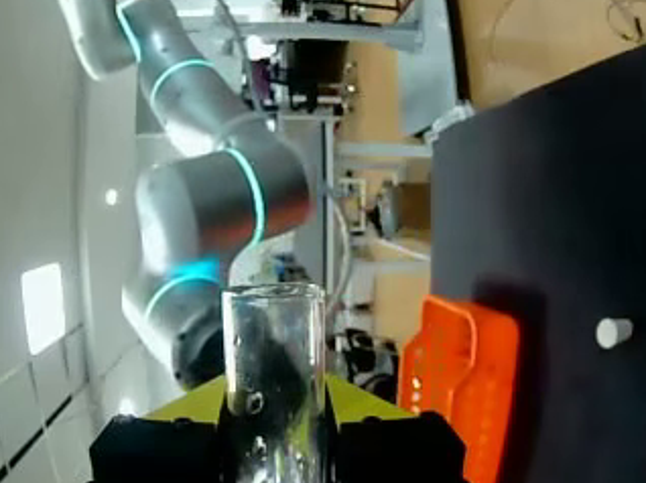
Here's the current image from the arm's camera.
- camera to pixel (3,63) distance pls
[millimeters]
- around 1966 millimeters
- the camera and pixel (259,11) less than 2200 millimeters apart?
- no
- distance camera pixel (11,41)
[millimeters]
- around 2012 millimeters
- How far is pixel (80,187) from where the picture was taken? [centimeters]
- around 330.6 centimeters
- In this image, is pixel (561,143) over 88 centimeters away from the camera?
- no
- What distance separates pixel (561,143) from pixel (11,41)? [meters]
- around 2.999 meters
